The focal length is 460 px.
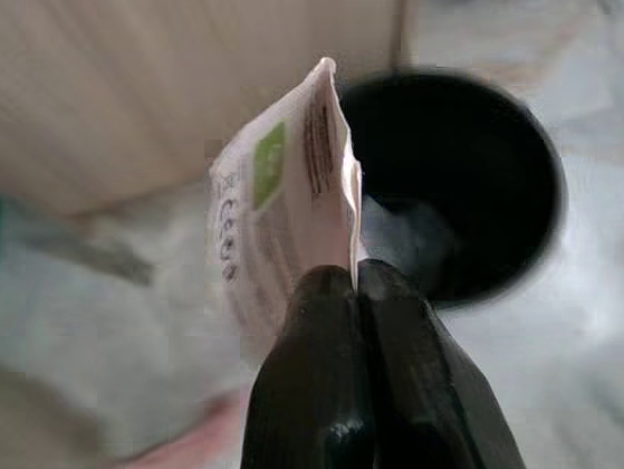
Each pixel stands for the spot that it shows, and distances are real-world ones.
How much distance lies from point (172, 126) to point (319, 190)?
58.5 cm

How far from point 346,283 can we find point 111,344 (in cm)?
81.0

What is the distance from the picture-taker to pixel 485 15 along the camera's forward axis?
2.934ft

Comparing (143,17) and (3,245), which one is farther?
(3,245)

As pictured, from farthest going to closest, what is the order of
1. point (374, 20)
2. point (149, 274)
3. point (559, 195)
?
point (149, 274) → point (374, 20) → point (559, 195)

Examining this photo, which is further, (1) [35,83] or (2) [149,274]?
(2) [149,274]

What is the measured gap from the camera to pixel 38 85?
50.8 cm

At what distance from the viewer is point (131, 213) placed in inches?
33.05

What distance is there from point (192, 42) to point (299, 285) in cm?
50.7

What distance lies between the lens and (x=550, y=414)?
639 millimetres

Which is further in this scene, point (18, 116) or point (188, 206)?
point (188, 206)

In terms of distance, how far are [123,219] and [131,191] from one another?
5.8cm

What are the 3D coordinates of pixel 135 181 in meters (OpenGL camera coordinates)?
(-0.306, 0.092, -0.796)

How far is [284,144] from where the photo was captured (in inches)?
5.61

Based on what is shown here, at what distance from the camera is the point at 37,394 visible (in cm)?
78.5

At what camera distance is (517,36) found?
2.871ft

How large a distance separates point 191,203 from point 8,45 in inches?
16.05

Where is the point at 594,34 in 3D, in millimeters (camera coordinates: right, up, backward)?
(537, 381, -868)

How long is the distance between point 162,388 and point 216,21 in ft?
1.854

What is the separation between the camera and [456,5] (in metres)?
0.906

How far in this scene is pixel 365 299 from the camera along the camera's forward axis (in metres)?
0.076

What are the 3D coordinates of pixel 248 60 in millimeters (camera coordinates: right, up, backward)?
(-79, 215, -571)

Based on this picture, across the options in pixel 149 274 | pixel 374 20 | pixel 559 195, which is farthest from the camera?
pixel 149 274
